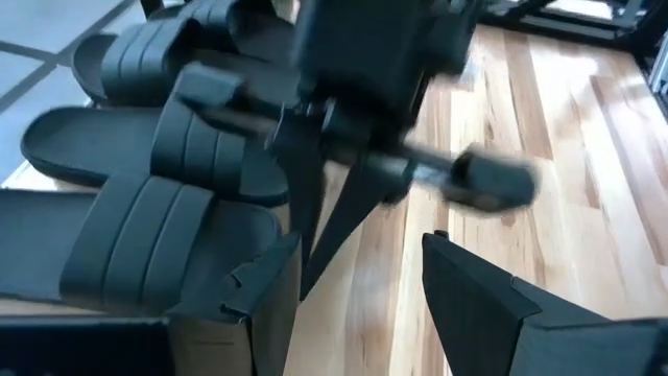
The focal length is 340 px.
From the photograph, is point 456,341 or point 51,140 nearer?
point 456,341

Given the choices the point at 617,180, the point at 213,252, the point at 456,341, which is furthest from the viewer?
the point at 617,180

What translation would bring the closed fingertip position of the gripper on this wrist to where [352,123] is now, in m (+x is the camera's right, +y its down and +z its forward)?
(-0.002, -0.053, 0.061)

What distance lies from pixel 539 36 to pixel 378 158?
622 millimetres

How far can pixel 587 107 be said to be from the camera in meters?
0.506

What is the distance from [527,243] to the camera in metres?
0.362

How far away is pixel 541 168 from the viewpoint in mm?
425

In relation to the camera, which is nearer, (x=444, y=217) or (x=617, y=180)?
(x=444, y=217)

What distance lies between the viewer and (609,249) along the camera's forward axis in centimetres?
36.6

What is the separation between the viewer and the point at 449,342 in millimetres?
85

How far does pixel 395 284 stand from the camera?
32.4cm

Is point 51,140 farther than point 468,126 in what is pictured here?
No

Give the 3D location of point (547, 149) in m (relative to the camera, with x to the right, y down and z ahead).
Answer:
(0.281, -0.055, 0.447)

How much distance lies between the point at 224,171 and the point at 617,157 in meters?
0.502

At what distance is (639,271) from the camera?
35.4 cm

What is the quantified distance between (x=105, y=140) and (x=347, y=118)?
0.783ft

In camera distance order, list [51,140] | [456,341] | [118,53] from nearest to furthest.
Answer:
[456,341]
[51,140]
[118,53]

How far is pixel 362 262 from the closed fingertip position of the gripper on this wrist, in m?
0.231

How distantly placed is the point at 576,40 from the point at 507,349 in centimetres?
74.8

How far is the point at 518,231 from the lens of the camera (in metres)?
0.369

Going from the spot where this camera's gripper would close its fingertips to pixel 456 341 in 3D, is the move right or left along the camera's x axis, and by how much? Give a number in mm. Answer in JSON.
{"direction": "right", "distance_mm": 19}

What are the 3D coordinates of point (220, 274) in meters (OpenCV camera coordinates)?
(-0.082, 0.059, 0.239)

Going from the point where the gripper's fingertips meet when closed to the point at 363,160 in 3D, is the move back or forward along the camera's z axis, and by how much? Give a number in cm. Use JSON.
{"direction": "forward", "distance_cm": 6.7}

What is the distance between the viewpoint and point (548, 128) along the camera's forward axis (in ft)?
1.543

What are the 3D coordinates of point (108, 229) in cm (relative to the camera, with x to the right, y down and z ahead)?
(-14.7, 2.5, 21.5)

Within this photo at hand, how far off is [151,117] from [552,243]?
0.428m

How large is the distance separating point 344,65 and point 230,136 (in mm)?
153
